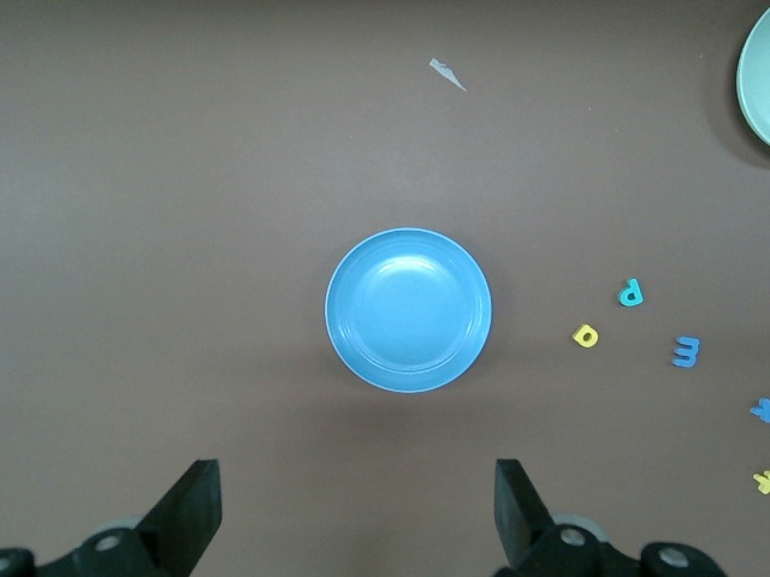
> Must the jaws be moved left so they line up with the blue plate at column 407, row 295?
No.
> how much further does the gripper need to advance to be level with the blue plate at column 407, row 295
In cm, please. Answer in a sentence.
To be level with the blue plate at column 407, row 295, the gripper must still advance 41.0 cm.
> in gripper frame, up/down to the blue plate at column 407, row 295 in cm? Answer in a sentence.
In the gripper frame, the blue plate at column 407, row 295's up/down displacement from the approach line is 2.5 cm up.
